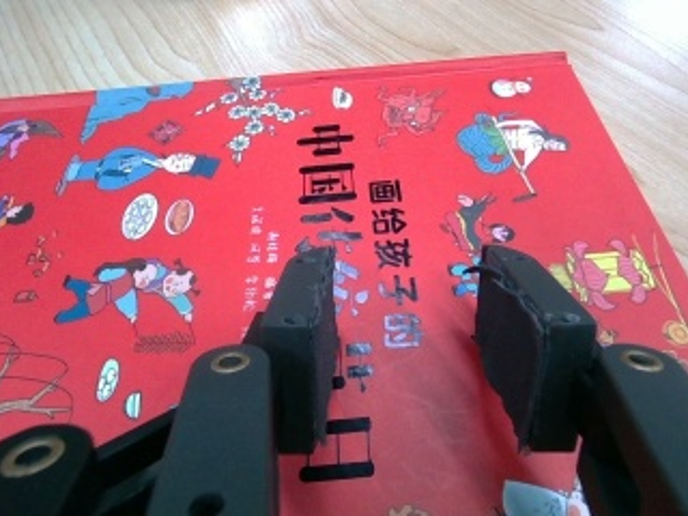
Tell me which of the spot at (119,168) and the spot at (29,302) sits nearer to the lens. the spot at (29,302)
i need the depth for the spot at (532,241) roughly 12.2 cm
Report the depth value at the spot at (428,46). roughly 19.9 cm
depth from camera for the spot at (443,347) roughly 10.8 cm
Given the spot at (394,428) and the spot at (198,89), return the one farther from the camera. the spot at (198,89)
